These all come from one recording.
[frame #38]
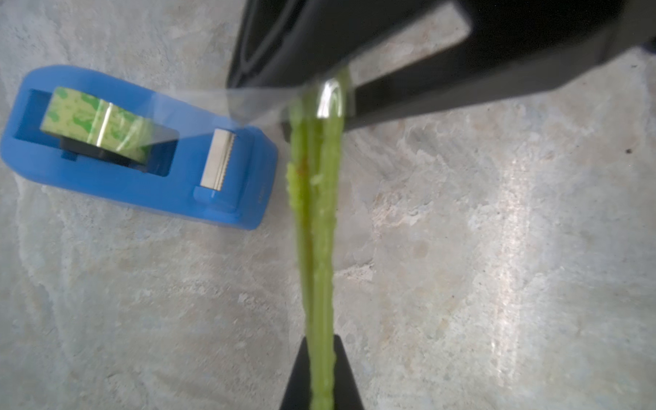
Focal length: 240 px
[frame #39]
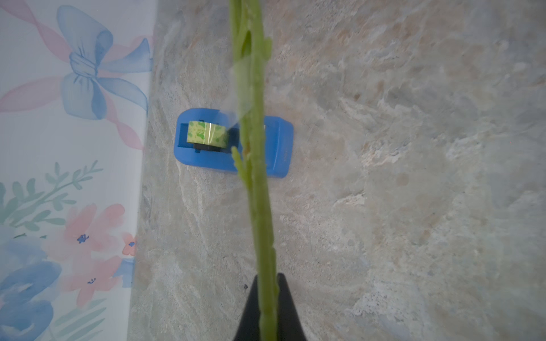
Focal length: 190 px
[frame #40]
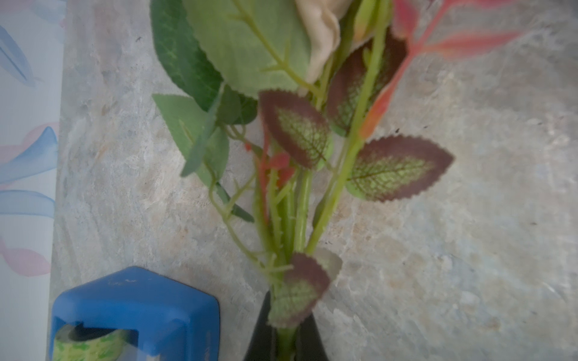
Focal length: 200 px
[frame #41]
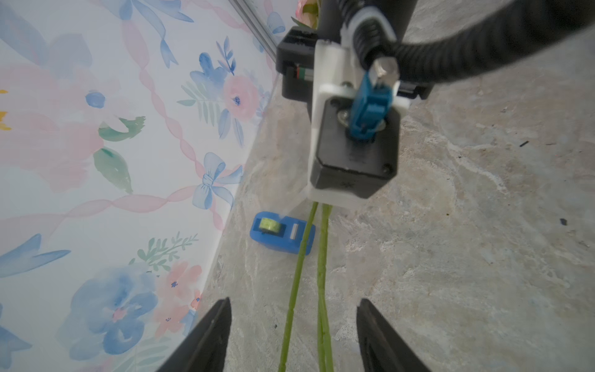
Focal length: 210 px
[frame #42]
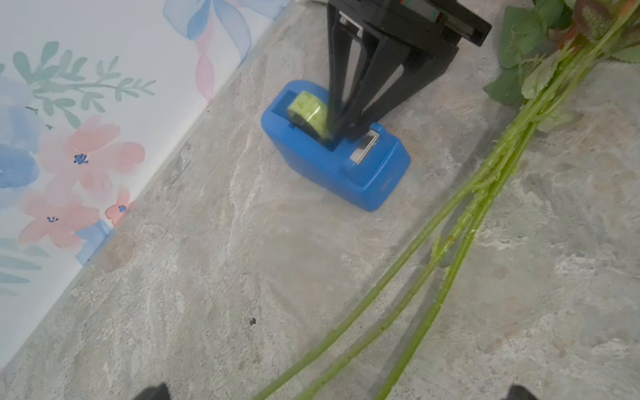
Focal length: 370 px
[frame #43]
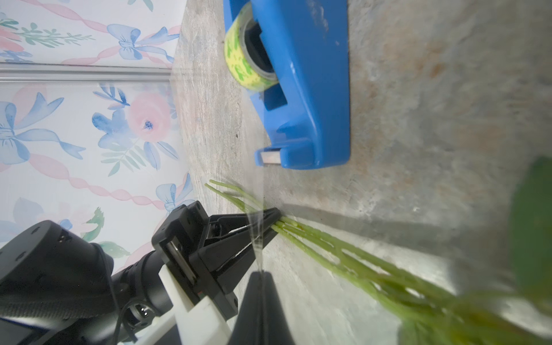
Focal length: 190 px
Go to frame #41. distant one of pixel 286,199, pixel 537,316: Pixel 286,199
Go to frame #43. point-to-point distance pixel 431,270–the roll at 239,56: 140 millimeters
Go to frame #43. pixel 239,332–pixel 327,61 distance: 120 millimeters
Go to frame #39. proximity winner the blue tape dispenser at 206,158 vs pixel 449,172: Pixel 449,172
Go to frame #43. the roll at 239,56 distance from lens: 101 millimeters
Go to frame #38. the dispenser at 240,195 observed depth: 119 millimeters
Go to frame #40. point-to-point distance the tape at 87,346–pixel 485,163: 235 millimeters
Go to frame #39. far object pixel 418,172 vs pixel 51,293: Pixel 51,293
